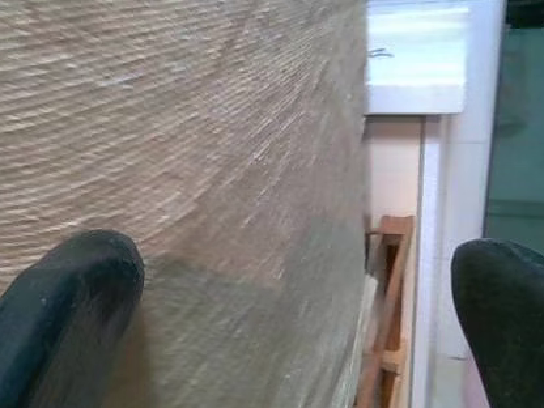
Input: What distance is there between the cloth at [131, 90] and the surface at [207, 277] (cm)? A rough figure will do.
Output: 6
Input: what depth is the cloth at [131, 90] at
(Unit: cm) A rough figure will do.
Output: 11
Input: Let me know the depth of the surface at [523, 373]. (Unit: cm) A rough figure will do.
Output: 8
